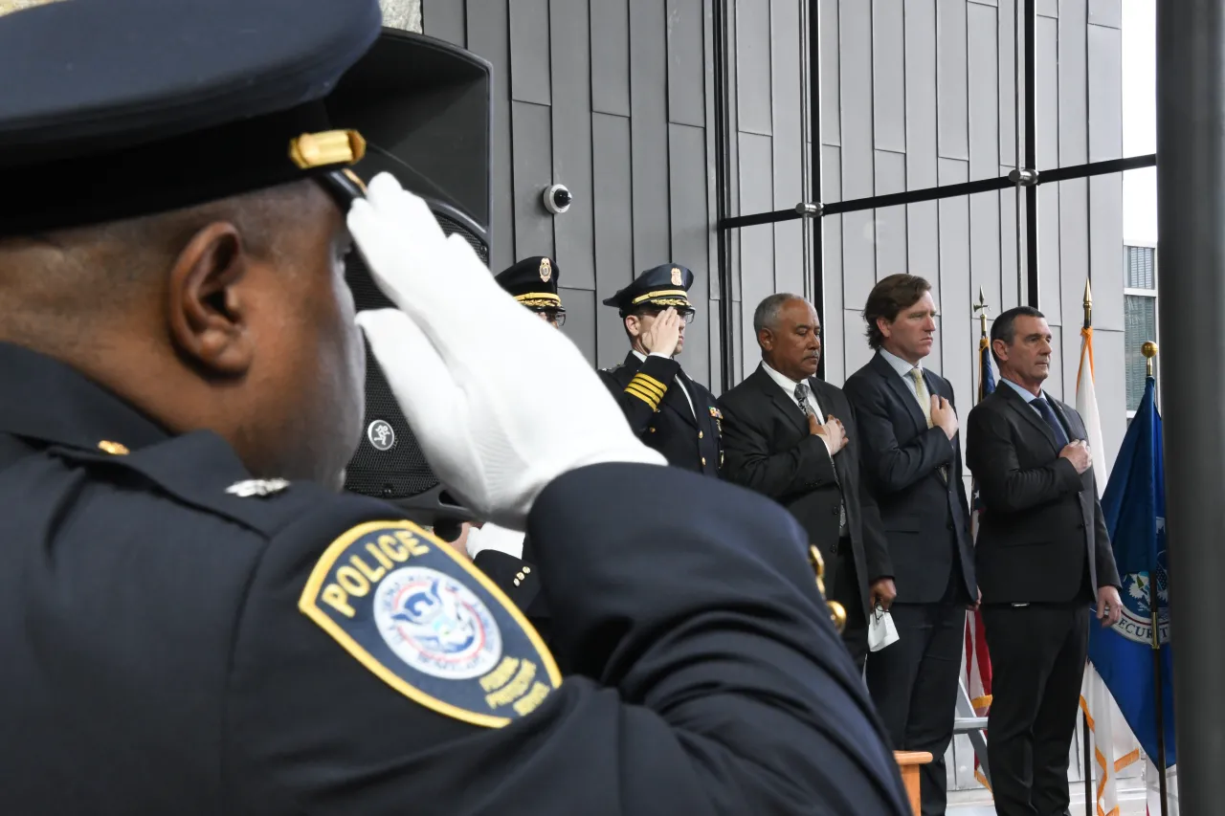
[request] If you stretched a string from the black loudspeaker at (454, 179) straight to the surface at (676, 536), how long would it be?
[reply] approximately 3.1 feet
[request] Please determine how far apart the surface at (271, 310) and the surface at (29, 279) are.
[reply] approximately 0.9 feet
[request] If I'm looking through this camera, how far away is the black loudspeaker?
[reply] approximately 10.4 feet
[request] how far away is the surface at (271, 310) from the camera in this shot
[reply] approximately 8.0 feet
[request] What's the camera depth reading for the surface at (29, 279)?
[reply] approximately 7.9 feet
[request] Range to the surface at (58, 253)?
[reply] approximately 7.9 feet
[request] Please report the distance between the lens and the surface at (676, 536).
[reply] approximately 7.9 feet
